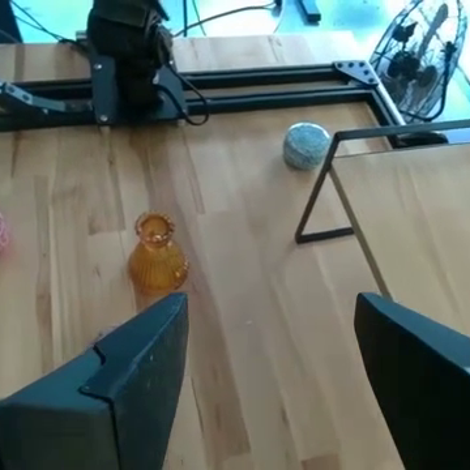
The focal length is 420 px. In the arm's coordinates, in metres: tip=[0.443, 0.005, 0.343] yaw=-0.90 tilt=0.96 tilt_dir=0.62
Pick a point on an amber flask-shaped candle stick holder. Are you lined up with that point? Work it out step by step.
Amber flask-shaped candle stick holder: at (157, 259)
Spot straight below the gripper: (223, 462)
Error right in the image ≈ -0.077 m
Error up in the image ≈ 0.186 m
Image right, in the arm's axes = (cos(yaw), sin(yaw)) = (cos(-0.90), sin(-0.90)) = (0.622, -0.783)
Image up, in the arm's axes = (-sin(yaw), cos(yaw)) = (0.783, 0.622)
Move = error right × image right + error up × image up = -0.077 × (0.622, -0.783) + 0.186 × (0.783, 0.622) = (0.098, 0.176) m
Target = tip + move = (0.443, 0.005) + (0.098, 0.176) = (0.541, 0.181) m
Distance to move = √(0.098² + 0.176²) = 0.201 m
Lined up (within 0.02 m)? 0.201 ≥ 0.02, so no
